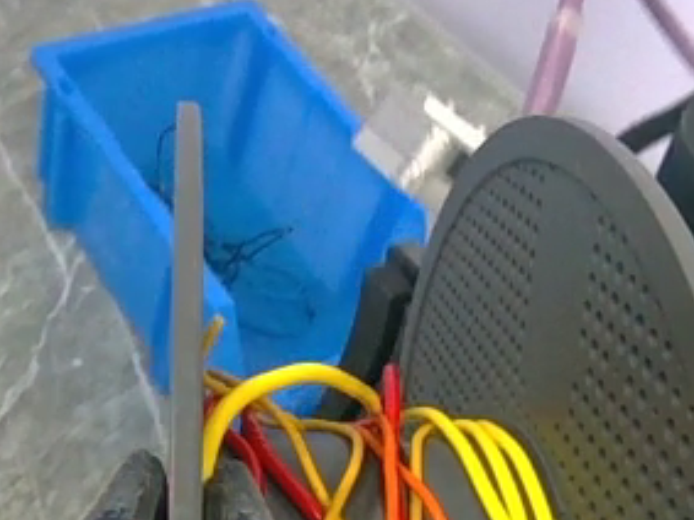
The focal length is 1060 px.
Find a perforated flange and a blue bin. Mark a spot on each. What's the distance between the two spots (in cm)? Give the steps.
Perforated flange: at (570, 344), depth ≈ 16.8 cm
Blue bin: at (310, 217), depth ≈ 66.6 cm
Gap in the image plane ≈ 8.4 cm
Depth gap = 66.6 − 16.8 = 49.8 cm
Distance = √(gap in the image plane² + depth gap²) = √(8.4² + 49.8²) = 50.5 cm
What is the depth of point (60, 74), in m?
0.585
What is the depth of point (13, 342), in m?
0.610
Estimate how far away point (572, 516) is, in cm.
16.1
